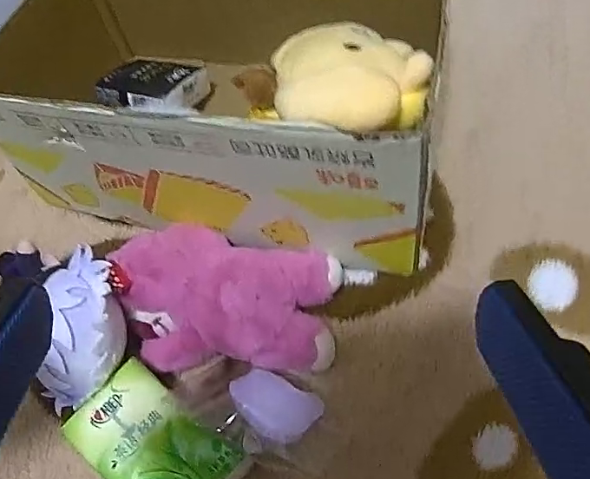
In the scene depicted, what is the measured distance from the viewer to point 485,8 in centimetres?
38.1

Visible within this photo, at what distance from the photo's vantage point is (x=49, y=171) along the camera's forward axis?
0.930 ft

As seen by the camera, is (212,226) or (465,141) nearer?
(212,226)

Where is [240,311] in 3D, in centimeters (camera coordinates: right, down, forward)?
(-2.3, 3.2, 23.3)

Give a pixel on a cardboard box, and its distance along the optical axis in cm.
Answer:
(214, 166), 22.4 cm

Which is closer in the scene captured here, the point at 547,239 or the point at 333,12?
the point at 547,239

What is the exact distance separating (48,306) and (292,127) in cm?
11.1

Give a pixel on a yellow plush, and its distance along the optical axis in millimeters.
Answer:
[348, 88], 181 millimeters

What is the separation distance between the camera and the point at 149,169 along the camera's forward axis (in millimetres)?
244

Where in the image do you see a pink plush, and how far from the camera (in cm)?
[231, 304], 23.3 cm

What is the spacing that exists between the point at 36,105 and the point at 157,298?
10.7 cm

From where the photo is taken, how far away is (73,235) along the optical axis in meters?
0.321

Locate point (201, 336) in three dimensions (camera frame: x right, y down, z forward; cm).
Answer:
(-4.3, 4.6, 24.6)

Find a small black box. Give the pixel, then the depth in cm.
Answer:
(148, 86), 31.9 cm

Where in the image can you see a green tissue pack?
(158, 448)

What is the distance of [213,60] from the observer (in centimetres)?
37.1

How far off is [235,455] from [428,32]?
9.90 inches

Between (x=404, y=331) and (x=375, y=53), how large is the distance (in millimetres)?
133

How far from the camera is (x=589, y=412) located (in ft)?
0.232

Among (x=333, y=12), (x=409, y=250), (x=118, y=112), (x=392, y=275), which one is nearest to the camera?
(x=118, y=112)

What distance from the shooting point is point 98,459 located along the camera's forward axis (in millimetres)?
217

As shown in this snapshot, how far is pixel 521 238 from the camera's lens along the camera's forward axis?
269mm
